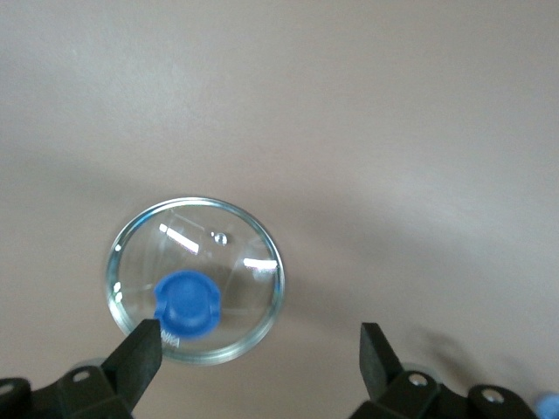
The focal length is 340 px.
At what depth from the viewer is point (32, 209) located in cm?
31.2

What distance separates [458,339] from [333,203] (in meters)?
0.22

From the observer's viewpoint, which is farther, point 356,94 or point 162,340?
point 162,340

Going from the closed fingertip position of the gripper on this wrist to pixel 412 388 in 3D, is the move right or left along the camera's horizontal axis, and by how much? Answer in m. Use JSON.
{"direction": "right", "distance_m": 0.049}

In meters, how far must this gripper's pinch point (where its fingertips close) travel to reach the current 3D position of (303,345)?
0.22

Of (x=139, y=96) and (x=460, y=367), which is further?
(x=460, y=367)

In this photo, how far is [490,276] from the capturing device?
0.37 metres

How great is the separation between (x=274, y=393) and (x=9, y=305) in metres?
0.28

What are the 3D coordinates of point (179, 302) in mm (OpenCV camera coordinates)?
(-87, 76, 287)

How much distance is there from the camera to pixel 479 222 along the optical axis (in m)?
0.36

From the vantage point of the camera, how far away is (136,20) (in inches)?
11.42

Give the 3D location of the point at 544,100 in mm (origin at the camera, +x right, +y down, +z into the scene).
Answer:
(264, -113, 338)

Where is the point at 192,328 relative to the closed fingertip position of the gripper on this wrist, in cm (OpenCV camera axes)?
(-6.7, 3.7, 12.7)

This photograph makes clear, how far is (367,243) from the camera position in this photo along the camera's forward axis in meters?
0.35

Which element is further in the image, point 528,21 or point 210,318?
point 528,21

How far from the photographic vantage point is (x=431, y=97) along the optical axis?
0.33 meters

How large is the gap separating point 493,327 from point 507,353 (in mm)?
41

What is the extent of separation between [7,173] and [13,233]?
0.06 m

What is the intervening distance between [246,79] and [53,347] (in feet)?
1.07

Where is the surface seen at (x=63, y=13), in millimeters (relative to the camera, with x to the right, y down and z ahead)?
(-185, -169, 284)

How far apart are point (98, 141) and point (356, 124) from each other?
0.24m

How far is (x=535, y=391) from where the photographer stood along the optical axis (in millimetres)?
403

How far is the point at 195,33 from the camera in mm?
296

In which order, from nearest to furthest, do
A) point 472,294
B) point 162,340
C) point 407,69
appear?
point 407,69 → point 162,340 → point 472,294

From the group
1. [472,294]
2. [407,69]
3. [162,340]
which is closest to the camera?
[407,69]

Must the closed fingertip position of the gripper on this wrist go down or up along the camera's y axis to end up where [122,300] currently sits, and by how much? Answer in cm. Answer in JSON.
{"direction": "down", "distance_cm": 2.5}

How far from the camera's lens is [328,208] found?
338 mm
